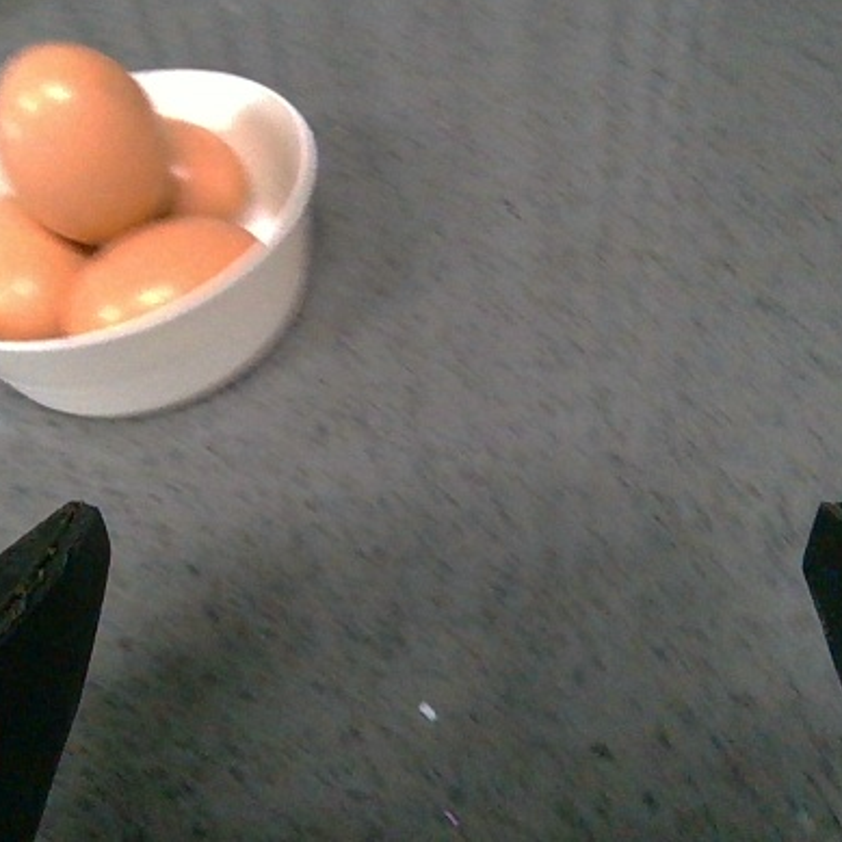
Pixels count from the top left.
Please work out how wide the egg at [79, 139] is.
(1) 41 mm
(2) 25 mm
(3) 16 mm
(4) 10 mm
(1) 41 mm
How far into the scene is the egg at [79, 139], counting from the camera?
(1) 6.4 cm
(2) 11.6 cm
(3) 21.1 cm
(3) 21.1 cm
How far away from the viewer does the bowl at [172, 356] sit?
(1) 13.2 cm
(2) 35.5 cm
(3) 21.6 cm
(3) 21.6 cm
